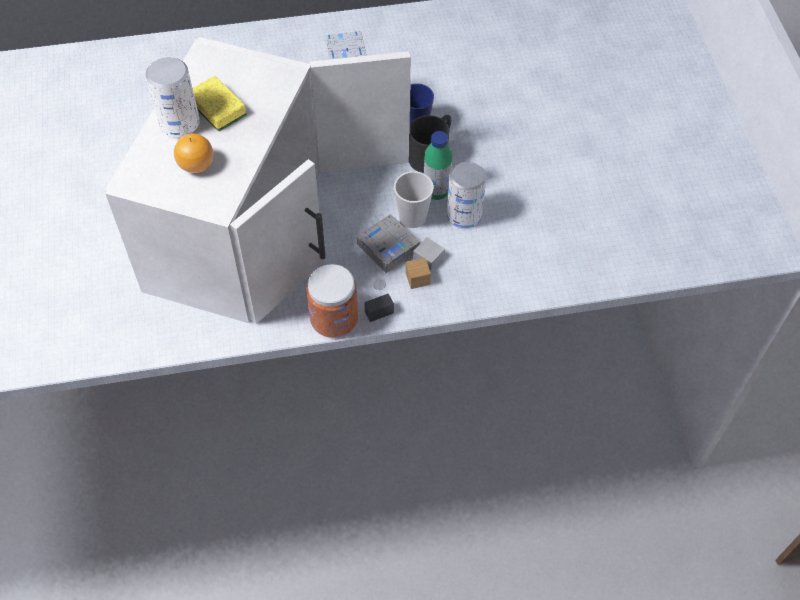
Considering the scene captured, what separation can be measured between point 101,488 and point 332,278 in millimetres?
1189

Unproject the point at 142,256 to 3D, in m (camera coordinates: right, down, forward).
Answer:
(-0.436, -0.074, 1.792)

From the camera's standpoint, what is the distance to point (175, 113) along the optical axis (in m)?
1.67

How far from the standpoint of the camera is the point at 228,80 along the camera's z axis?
1.79 meters

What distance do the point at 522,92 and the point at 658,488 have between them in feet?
3.61

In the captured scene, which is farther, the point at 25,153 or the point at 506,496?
the point at 506,496

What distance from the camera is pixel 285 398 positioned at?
2.79 meters

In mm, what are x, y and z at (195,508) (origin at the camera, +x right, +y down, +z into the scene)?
(-507, 517, 2627)

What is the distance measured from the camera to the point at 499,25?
2275mm

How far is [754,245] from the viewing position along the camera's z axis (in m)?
1.97

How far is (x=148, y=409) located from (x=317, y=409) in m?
0.44

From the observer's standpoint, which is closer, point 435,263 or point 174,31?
point 435,263

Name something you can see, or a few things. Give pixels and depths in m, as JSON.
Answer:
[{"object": "cube", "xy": [418, 273], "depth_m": 1.886}]

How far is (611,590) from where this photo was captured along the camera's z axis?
252.4 cm

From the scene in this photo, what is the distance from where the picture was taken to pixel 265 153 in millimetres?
1709

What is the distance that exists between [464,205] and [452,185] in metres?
0.05

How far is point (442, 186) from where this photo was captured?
1.99 metres

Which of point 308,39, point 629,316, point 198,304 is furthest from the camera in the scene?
point 629,316
